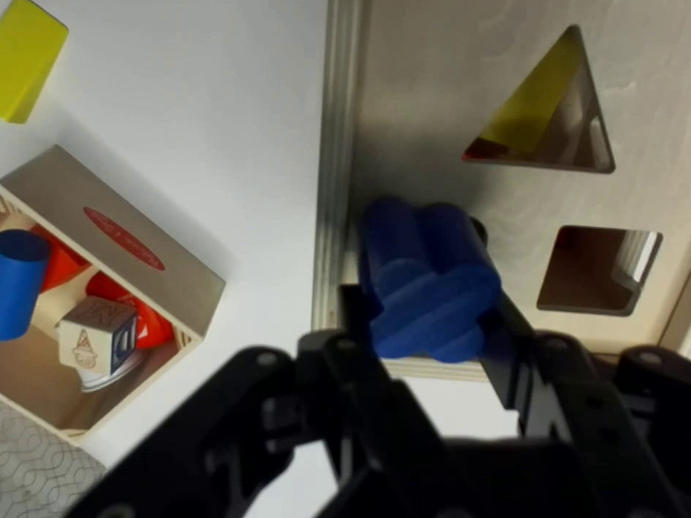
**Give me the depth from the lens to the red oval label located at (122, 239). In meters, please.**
0.298

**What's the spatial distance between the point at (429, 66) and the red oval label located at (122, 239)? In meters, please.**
0.212

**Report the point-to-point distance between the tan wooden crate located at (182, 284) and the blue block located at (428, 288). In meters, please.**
0.206

